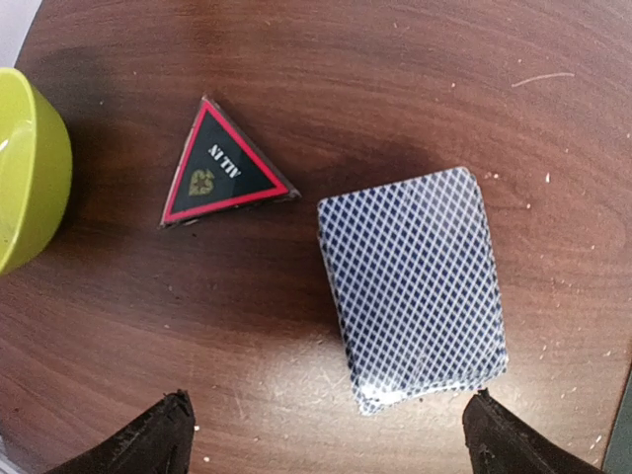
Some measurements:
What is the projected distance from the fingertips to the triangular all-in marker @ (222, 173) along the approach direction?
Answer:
About 0.078 meters.
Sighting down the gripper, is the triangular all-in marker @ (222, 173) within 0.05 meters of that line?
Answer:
No.
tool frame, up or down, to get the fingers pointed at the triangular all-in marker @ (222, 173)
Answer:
Up.
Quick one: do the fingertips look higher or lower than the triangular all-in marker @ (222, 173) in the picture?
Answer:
Lower.
